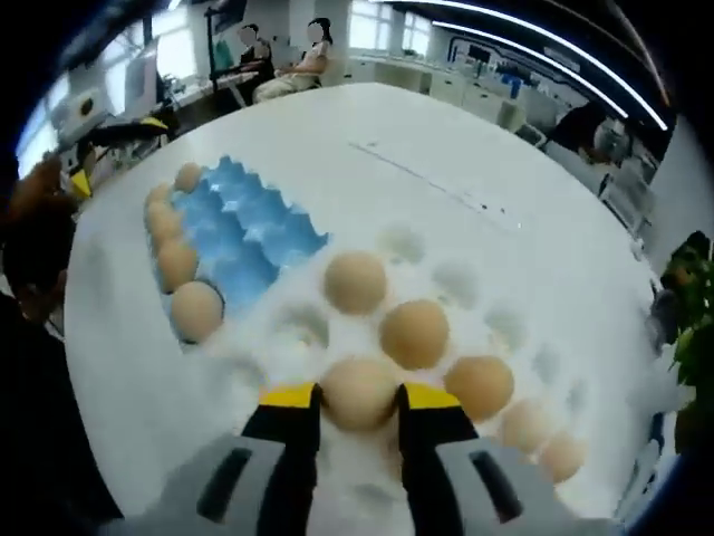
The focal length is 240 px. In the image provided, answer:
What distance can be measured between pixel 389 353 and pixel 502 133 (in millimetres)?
748

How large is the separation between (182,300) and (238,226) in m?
0.091

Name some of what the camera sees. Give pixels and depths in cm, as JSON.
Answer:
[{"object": "white moulded tray", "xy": [504, 331], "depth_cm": 14.7}, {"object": "tan egg", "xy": [358, 391], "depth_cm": 9.8}, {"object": "blue egg tray", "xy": [248, 232], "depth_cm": 17.1}]

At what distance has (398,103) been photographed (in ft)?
1.765

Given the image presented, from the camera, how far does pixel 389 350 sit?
0.132 metres

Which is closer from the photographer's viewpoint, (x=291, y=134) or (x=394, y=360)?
(x=394, y=360)

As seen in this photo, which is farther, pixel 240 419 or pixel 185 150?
pixel 185 150

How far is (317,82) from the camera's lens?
161.7 centimetres

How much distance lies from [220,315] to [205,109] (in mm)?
2134

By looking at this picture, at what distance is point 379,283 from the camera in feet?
0.467

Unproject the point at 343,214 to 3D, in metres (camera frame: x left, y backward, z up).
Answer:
(0.017, -0.240, 0.063)

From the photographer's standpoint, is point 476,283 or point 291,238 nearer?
point 476,283

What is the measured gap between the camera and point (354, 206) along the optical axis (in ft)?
0.818

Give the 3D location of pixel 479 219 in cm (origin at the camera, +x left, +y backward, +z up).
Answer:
(-14.8, -25.7, 6.9)

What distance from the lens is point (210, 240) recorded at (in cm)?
17.9

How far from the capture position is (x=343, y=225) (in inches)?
9.12

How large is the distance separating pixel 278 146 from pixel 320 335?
336 millimetres

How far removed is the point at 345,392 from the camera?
0.098 metres
